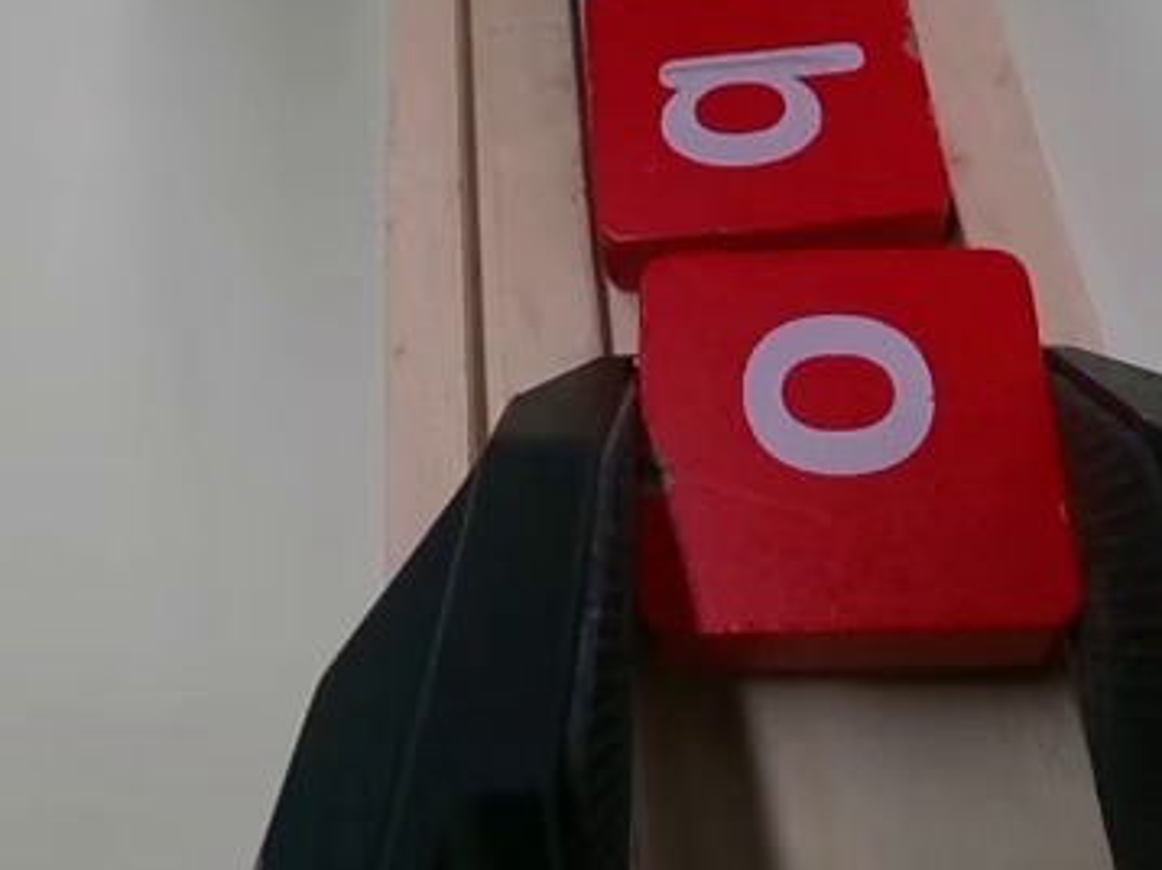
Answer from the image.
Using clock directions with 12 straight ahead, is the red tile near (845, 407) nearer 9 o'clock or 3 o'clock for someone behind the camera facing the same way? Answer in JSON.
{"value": "3 o'clock"}
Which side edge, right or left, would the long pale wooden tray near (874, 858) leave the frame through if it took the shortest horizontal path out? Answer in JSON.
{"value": "right"}
